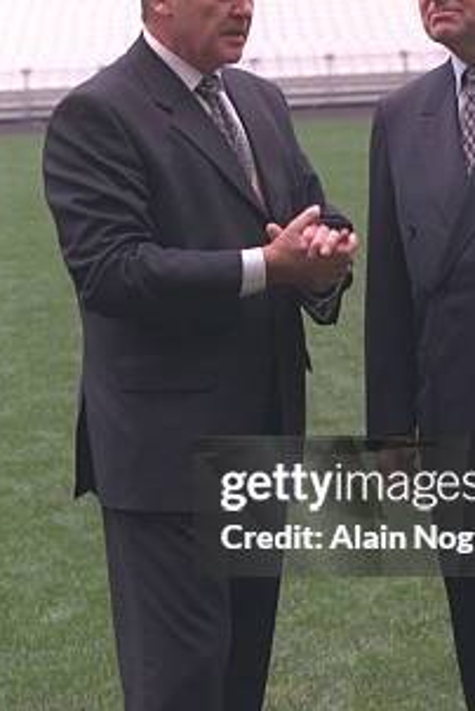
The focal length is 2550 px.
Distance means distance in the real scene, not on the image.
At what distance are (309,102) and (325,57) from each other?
4.02 ft

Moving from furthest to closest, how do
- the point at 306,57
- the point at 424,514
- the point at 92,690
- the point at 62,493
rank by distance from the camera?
the point at 306,57 > the point at 62,493 > the point at 92,690 > the point at 424,514

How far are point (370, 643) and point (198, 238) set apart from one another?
2680 millimetres

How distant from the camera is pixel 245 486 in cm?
425

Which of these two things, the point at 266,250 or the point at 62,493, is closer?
the point at 266,250

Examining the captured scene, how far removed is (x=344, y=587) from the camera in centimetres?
775

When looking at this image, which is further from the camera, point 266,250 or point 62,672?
point 62,672

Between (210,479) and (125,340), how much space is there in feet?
1.38

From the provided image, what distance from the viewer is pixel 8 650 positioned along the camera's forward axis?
7.08 metres

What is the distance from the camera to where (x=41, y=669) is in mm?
6850

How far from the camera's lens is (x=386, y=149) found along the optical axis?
15.9 feet

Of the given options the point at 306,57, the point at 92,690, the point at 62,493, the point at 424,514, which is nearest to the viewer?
the point at 424,514

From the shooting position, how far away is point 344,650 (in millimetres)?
6992

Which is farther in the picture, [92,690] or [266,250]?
[92,690]

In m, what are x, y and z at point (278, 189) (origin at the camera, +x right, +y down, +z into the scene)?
(0.08, -0.31, 4.78)

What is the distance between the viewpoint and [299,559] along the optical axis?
4259 mm

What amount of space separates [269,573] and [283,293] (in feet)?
2.03

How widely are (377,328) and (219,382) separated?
1.20 feet

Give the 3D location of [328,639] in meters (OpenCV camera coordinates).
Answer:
(0.25, 0.79, 7.14)

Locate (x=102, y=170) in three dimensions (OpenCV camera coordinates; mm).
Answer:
(-241, -330, 4546)

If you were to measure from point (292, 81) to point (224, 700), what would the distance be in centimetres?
2953

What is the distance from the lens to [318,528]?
4229 millimetres

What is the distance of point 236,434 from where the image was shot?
463cm
